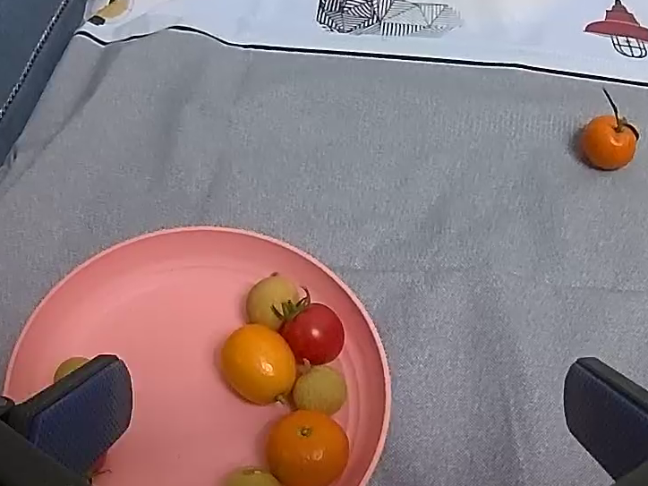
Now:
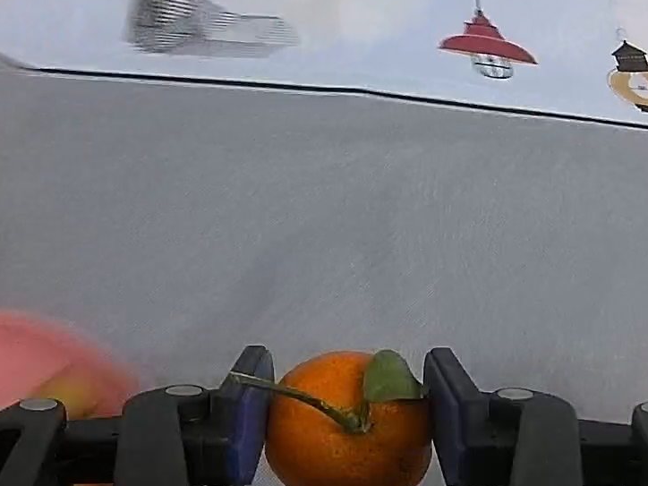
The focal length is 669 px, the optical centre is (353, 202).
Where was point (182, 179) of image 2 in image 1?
[370, 134]
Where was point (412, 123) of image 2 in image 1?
[561, 92]
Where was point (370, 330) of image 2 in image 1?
[528, 255]
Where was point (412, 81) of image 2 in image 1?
[561, 58]
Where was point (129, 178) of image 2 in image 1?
[326, 132]
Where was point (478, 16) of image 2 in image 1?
[616, 4]
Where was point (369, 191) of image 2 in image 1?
[527, 147]
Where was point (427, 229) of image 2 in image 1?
[575, 178]
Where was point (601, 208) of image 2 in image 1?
out of view
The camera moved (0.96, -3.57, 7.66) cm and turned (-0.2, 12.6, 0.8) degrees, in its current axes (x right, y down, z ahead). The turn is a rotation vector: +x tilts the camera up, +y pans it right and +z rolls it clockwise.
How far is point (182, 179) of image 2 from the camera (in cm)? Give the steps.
Match in image 1: (370, 134)
Lens distortion: small
Corrected for the turn = (370, 134) rotated by (0.2, -12.6, -0.8) degrees = (220, 131)
Disparity in y = 131 − 179 = -48 px
Pixels from centre = 131 − 202 = -71 px
Depth = (focal length × move down − pixels from centre × move ahead) ÷ disparity = (669 × (-3.57) − (-71) × 7.66) ÷ (-48) = (-2388.33 − (-543.86)) ÷ (-48) = -1844.47 ÷ (-48) = 38.4 cm
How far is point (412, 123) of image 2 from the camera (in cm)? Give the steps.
Match in image 1: (561, 92)
Lens distortion: too large to triangulate
Estimated depth ≈ 44.5 cm
